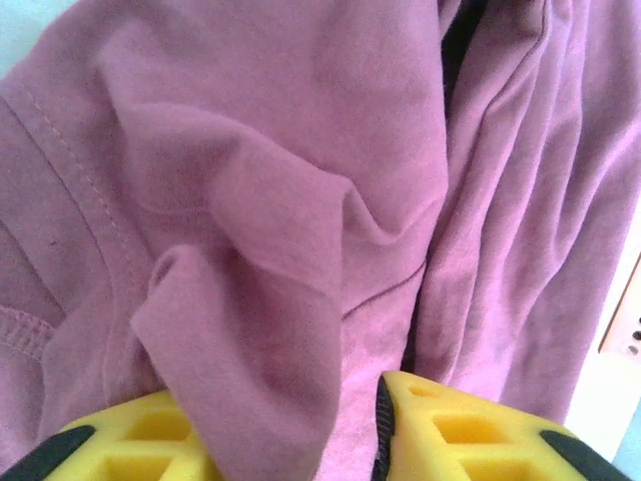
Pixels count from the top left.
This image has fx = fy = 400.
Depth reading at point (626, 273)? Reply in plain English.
The range from the camera to point (626, 273) is 36.1 centimetres.
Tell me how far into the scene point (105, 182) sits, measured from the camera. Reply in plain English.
From where the picture was taken, point (105, 182) is about 8.9 centimetres away.
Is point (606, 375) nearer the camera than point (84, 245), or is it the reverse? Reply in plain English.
Depth-wise, of point (606, 375) and point (84, 245), the nearer is point (84, 245).
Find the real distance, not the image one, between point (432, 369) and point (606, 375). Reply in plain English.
In the real scene, point (432, 369) and point (606, 375) are separated by 38.0 centimetres, point to point.
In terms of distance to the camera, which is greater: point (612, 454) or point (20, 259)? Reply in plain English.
Of point (612, 454) and point (20, 259), the one with the larger depth is point (612, 454).
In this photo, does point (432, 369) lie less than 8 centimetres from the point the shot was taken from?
no
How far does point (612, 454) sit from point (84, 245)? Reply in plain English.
The distance from point (84, 245) to point (612, 454) is 61.2 centimetres.
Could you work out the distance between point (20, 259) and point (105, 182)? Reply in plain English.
Point (20, 259) and point (105, 182) sit about 2.9 centimetres from each other.
